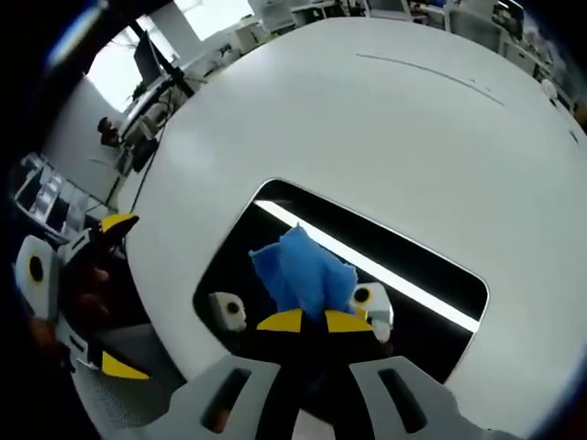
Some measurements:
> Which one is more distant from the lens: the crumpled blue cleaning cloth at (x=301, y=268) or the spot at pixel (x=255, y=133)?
the spot at pixel (x=255, y=133)
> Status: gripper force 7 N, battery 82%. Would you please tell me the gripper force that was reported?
The reported gripper force is 7 N.
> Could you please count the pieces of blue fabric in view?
Just one
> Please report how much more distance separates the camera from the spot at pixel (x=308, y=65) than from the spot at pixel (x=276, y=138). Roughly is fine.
3 inches
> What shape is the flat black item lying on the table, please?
A rectangle with rounded corners
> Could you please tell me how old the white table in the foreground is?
I'm sorry, but I can't tell the table's age from a photo.
